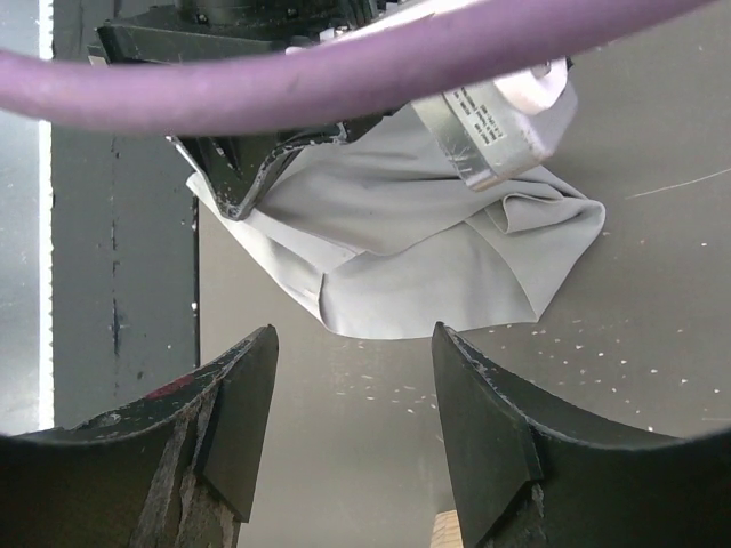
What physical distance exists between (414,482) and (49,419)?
0.857 ft

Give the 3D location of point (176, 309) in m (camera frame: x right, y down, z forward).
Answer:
(-0.127, 0.022, 0.301)

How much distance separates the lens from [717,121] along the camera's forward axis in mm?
232

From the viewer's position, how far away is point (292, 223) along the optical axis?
259 millimetres

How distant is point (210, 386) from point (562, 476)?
68 millimetres

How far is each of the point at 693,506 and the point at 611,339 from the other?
0.749 feet

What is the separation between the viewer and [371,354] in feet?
0.89

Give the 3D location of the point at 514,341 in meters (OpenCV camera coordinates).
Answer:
(0.085, 0.036, 0.253)

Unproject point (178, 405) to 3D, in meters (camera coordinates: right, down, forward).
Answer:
(-0.035, 0.024, 0.083)

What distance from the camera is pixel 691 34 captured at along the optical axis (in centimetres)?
23.6

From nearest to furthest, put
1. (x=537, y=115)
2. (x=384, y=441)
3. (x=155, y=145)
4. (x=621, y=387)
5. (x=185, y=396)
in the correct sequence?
(x=185, y=396) < (x=537, y=115) < (x=621, y=387) < (x=384, y=441) < (x=155, y=145)

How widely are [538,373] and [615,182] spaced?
4.48 inches

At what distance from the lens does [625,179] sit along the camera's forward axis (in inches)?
9.53

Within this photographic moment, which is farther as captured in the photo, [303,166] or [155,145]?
[155,145]

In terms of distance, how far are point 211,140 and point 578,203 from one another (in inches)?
7.58

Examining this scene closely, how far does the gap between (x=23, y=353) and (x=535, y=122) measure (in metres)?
0.37

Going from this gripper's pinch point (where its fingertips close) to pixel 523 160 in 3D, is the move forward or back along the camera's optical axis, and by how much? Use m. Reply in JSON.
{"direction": "back", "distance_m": 0.033}

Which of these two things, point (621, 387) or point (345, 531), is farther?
point (345, 531)

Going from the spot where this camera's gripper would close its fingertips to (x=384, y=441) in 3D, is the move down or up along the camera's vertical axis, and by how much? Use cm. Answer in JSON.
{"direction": "down", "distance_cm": 7.8}

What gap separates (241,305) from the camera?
0.958 ft

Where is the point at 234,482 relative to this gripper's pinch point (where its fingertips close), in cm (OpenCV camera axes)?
(-2.6, 2.6, -4.9)

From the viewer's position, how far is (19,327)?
324mm

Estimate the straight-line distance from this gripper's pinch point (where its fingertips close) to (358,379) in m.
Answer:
0.13

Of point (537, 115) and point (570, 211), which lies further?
point (570, 211)

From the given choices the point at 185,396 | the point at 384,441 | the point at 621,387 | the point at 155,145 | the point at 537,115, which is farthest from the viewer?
the point at 155,145

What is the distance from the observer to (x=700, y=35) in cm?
23.5

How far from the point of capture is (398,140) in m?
0.27
